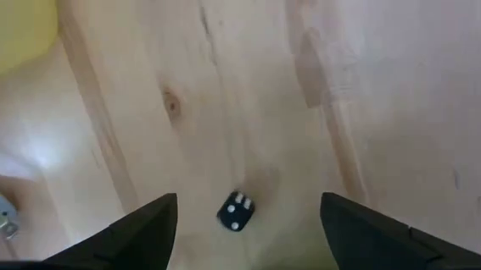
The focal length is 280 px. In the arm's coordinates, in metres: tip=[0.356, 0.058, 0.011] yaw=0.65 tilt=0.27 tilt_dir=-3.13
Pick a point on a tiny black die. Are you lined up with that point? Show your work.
Tiny black die: pixel (237, 210)
Going straight down, the gripper lands at: (257, 187)
Gap right in the image ≈ -0.009 m
Gap up in the image ≈ -0.008 m
Image right, in the arm's axes = (cos(yaw), sin(yaw)) = (cos(0.65), sin(0.65)) = (0.796, 0.605)
Image up, in the arm's axes = (-sin(yaw), cos(yaw)) = (-0.605, 0.796)
Move = gap right × image right + gap up × image up = -0.009 × (0.796, 0.605) + (-0.008) × (-0.605, 0.796) = (-0.002, -0.012) m
Target = tip + move = (0.356, 0.058) + (-0.002, -0.012) = (0.354, 0.046) m
Length of the move = √((-0.002)² + (-0.012)²) = 0.012 m
Lined up (within 0.02 m)? 0.012 < 0.02, so yes
